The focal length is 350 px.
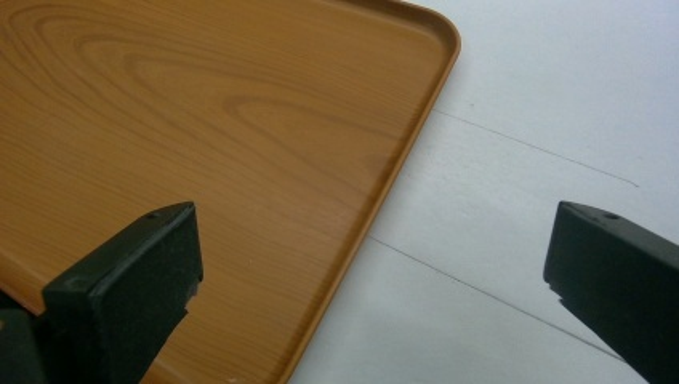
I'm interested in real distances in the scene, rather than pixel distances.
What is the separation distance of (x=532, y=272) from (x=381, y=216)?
81 mm

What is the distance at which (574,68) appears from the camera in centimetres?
23.7

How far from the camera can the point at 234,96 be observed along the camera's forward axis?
22.9 cm

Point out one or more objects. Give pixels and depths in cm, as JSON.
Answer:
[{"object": "wooden tray", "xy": [199, 120], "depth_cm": 22.0}]

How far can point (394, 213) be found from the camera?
191 millimetres

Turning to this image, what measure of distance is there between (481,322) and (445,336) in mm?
19

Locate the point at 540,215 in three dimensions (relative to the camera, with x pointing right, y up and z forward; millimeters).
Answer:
(111, -13, 190)

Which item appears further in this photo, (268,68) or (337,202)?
(268,68)

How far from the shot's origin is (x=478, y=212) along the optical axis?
191 millimetres

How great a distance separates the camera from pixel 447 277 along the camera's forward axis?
176 mm

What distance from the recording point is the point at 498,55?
0.799ft

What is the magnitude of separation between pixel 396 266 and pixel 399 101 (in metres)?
0.107

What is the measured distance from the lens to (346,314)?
169 millimetres

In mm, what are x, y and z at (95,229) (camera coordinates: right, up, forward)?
(-133, -21, 188)

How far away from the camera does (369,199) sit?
194 millimetres

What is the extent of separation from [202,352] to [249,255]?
49 mm

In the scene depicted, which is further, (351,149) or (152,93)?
(152,93)

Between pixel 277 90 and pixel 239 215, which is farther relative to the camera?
pixel 277 90
